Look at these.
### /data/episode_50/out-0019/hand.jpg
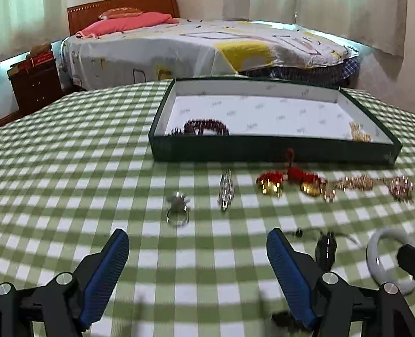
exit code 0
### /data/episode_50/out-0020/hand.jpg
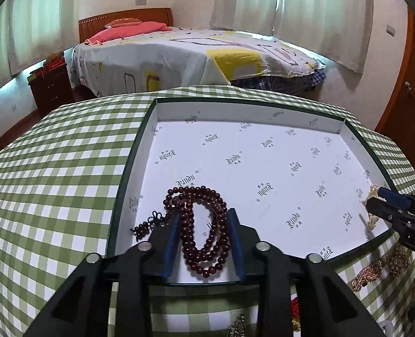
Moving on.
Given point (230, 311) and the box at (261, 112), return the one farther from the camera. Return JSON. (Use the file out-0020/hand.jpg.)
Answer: {"result": "box at (261, 112)"}
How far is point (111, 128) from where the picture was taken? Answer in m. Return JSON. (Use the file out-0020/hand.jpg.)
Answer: {"result_m": 0.223}
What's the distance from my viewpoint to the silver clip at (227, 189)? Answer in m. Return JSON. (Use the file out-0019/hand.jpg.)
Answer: {"result_m": 0.215}
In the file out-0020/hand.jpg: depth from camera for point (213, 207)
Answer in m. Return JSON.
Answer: {"result_m": 0.141}
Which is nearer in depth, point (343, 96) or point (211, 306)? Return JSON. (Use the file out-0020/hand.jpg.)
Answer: {"result": "point (211, 306)"}
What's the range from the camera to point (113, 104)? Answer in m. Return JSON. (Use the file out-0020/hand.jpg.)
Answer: {"result_m": 0.265}
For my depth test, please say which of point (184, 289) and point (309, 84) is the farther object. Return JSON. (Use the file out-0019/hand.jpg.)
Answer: {"result": "point (309, 84)"}
